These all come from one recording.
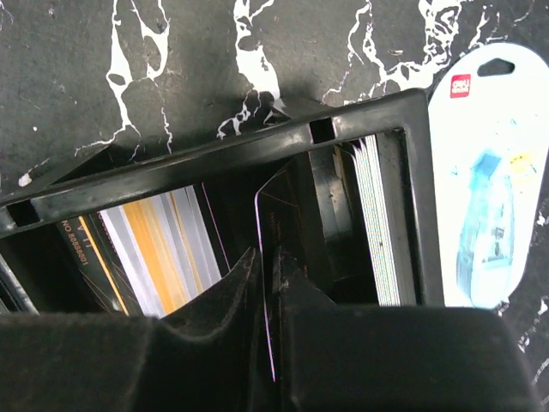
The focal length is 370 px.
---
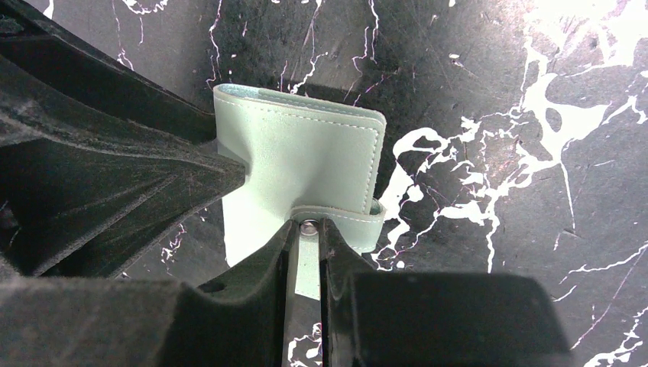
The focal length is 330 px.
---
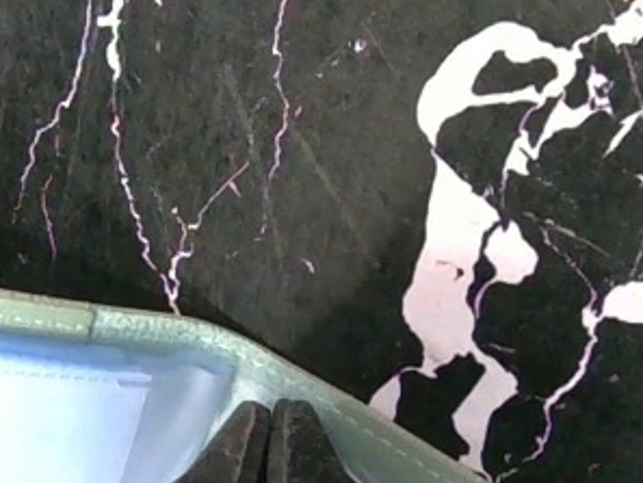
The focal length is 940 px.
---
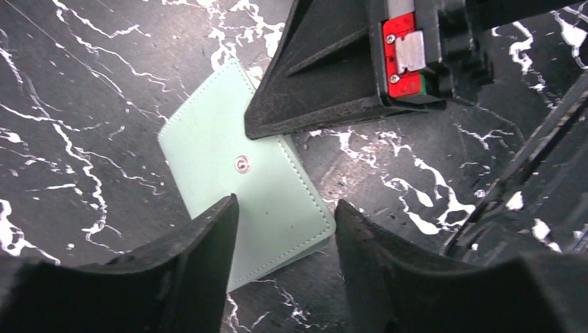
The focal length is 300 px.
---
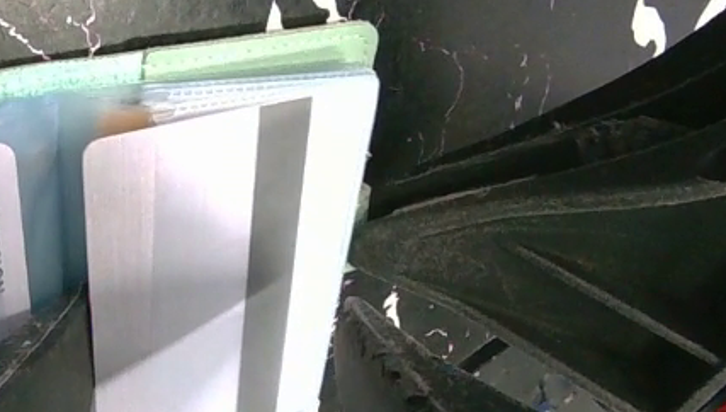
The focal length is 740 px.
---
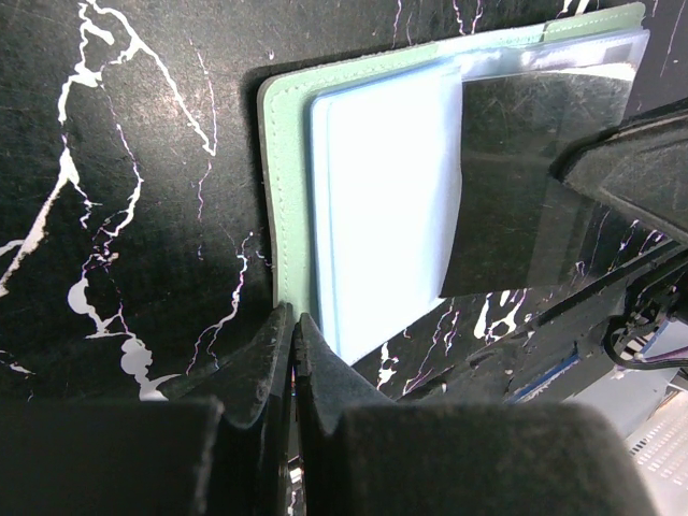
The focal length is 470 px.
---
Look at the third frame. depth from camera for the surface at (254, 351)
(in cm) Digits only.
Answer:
15.1
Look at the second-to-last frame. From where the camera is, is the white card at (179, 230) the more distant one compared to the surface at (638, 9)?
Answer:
No.
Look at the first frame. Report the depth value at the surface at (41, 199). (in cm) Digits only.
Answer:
10.9
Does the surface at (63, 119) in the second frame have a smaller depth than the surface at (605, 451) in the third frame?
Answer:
Yes.
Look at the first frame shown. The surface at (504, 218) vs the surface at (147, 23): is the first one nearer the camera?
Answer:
No.
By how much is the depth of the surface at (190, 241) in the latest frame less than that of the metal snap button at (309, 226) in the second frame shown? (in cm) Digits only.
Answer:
3.5
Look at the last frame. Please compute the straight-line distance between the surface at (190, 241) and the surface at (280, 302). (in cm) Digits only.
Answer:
3.7
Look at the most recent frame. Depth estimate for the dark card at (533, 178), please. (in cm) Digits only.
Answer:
16.3
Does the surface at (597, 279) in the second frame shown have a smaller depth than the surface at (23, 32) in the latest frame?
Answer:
No.
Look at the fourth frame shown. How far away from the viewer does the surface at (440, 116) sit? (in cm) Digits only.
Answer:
21.6
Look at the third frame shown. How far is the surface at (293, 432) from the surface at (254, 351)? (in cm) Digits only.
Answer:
3.0
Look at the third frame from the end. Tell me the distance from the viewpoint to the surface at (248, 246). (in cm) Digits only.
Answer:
15.2
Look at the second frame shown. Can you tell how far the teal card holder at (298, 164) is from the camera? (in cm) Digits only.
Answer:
14.1
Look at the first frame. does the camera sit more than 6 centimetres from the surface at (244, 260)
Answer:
Yes.
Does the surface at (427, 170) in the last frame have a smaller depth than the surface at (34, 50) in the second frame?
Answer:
No.
